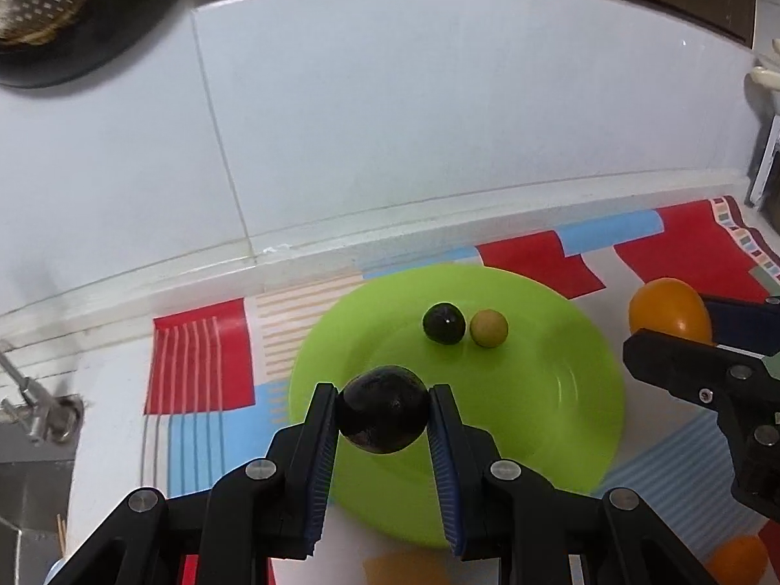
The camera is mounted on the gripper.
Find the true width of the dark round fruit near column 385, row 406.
2.7 cm
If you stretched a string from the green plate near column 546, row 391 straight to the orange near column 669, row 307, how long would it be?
14.7 cm
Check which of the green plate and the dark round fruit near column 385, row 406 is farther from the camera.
the green plate
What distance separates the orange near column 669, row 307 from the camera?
10.9 cm
